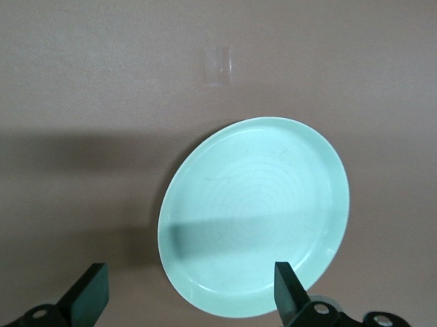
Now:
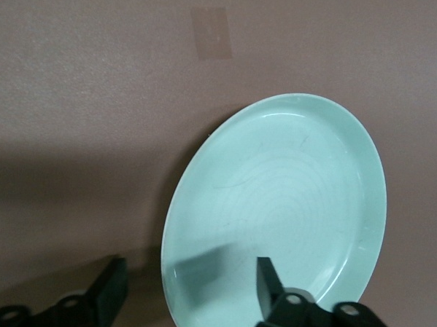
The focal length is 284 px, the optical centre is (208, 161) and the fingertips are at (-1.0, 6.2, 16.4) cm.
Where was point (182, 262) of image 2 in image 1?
[175, 227]
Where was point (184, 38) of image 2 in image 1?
[195, 69]
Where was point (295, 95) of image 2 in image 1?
[278, 119]
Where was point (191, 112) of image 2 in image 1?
[194, 122]
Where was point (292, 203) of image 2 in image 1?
[267, 199]
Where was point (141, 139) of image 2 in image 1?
[157, 138]
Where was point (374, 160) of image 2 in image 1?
[342, 177]
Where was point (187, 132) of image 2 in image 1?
[190, 136]
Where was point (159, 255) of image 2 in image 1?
[157, 219]
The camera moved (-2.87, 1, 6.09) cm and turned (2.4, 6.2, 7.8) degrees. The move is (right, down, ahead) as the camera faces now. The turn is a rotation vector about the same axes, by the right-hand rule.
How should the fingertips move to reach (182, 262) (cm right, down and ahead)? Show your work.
Match in image 1: (175, 227)
Lens distortion: small
Without the rotation = (175, 227) rotated by (-2.4, -6.2, -7.8) degrees = (153, 247)
Shift in x = 153 - 182 = -29 px
Pixels from centre = 153 - 208 = -55 px
Depth = (focal length * move right - pixels from centre * move ahead) / shift = (284 * (-2.87) - (-55) * 6.09) / (-29) = (-815.08 - (-334.95)) / (-29) = -480.13 / (-29) = 16.6 cm
Right of the camera = (x - centre x) * depth / focal length = (182 - 208) * 16.6 / 284 = -1.5 cm
Down from the camera = (y - centre y) * depth / focal length = (262 - 161) * 16.6 / 284 = 5.9 cm
From the fingertips = (right, down, depth) - fingertips = (-1.5, 5.9, 16.6) - (-1.0, 6.2, 16.4) = (-0.5, -0.3, 0.2) cm
Between the fingers? yes
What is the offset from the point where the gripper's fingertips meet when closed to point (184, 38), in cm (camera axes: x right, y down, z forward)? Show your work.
Match in image 1: (195, 69)
Lens distortion: small
Without the rotation = (195, 69) rotated by (-2.4, -6.2, -7.8) degrees = (153, 86)
Shift in y = 86 - 38 = 48 px
Pixels from centre = 86 - 161 = -75 px
Depth = (focal length * move down - pixels from centre * move ahead) / shift = (284 * 1 - (-75) * 6.09) / 48 = (284 - (-456.75)) / 48 = 740.75 / 48 = 15.4 cm
Right of the camera = (x - centre x) * depth / focal length = (184 - 208) * 15.4 / 284 = -1.3 cm
Down from the camera = (y - centre y) * depth / focal length = (38 - 161) * 15.4 / 284 = -6.7 cm
From the fingertips = (right, down, depth) - fingertips = (-1.3, -6.7, 15.4) - (-1.0, 6.2, 16.4) = (-0.3, -12.9, -1.0) cm
Between the fingers? no
